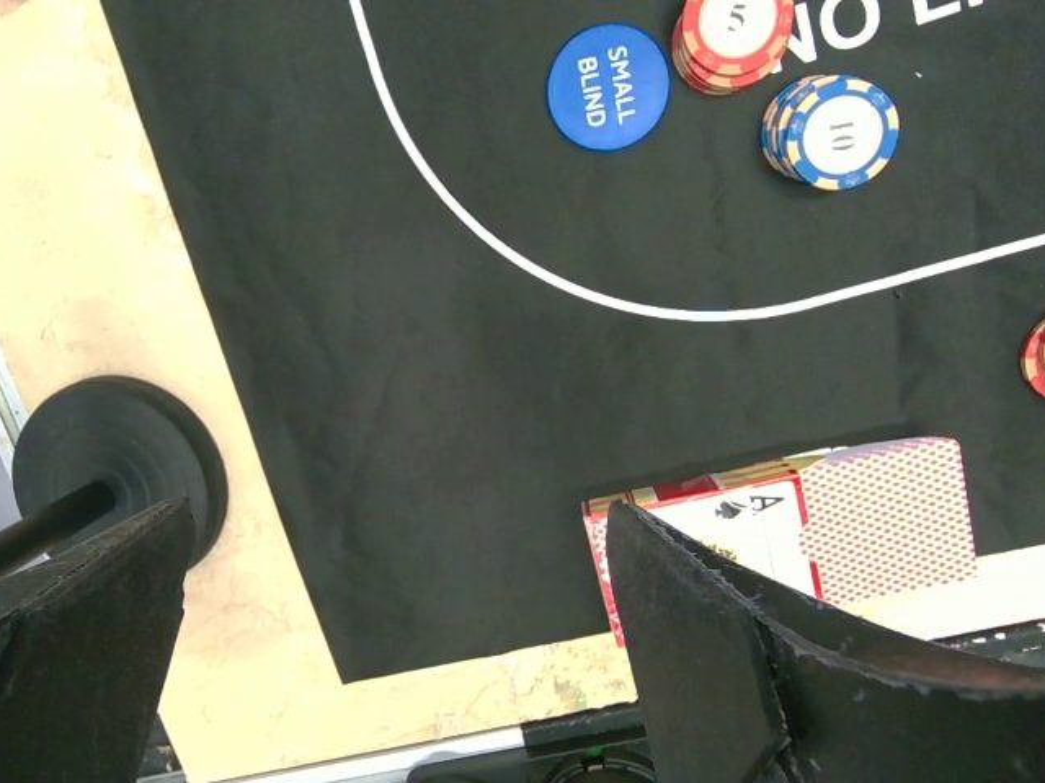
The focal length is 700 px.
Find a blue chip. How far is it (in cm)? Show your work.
Location: (611, 77)
Edge pixels: (547, 87), (668, 87)
Apparent span = 668 - 547 = 121 px
Physical span ~ 4.8 cm
Distance = focal length * physical span / apparent span = 700 * 4.8 / 121 = 27.8 cm
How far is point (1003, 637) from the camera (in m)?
0.31
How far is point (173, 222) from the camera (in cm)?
32.4
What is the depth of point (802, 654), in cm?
7.4
